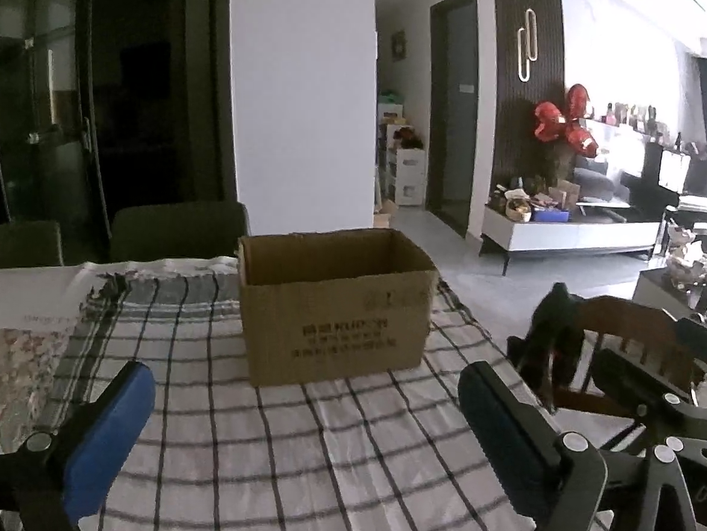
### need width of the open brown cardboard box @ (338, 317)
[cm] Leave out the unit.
22.9

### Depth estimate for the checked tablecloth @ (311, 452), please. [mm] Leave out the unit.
364

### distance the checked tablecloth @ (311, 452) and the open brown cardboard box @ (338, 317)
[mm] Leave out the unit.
159

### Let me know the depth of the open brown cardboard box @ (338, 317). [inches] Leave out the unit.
16.8

